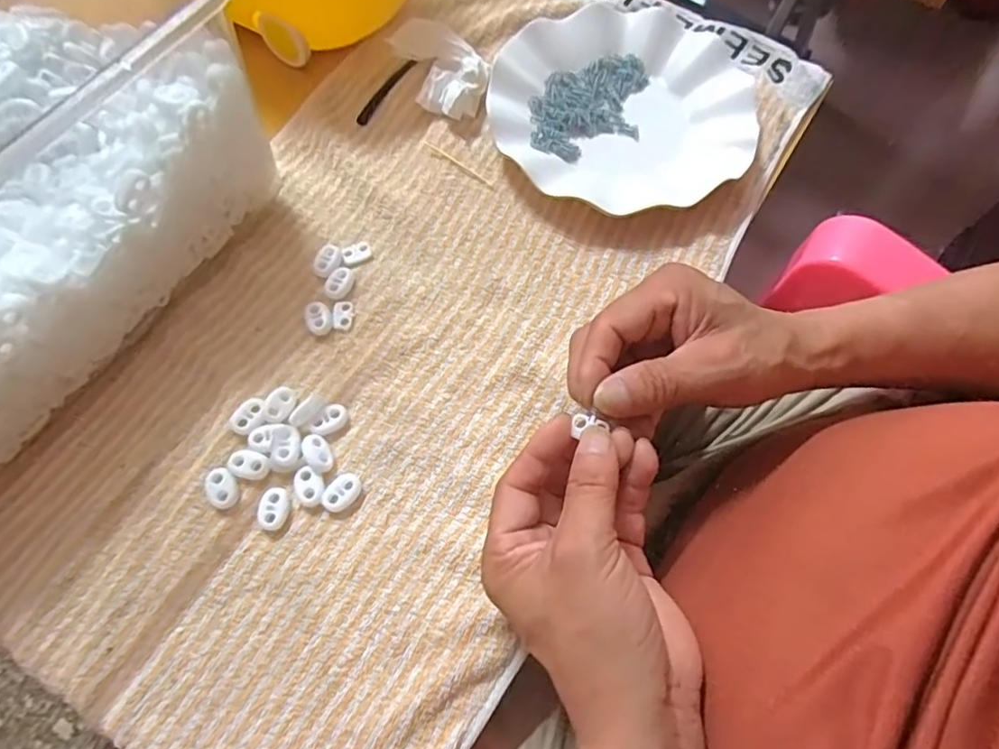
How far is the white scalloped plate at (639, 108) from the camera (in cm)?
42.4
